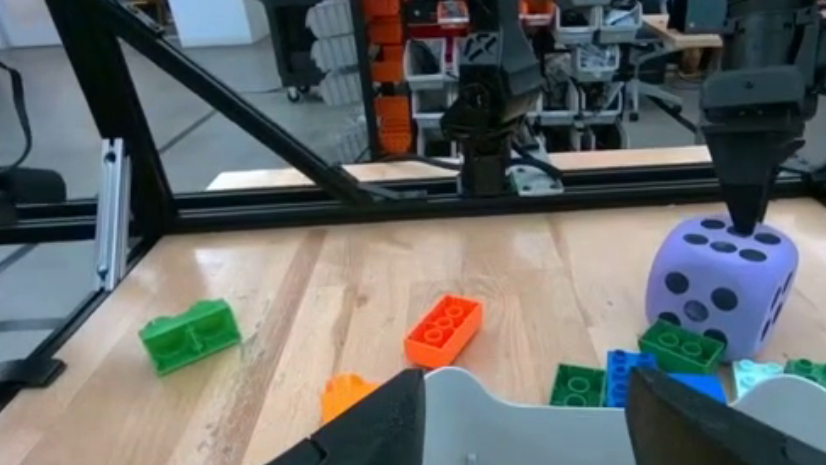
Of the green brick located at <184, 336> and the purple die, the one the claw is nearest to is the purple die.
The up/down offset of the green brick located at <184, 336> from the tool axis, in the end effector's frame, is 11.5 cm down.
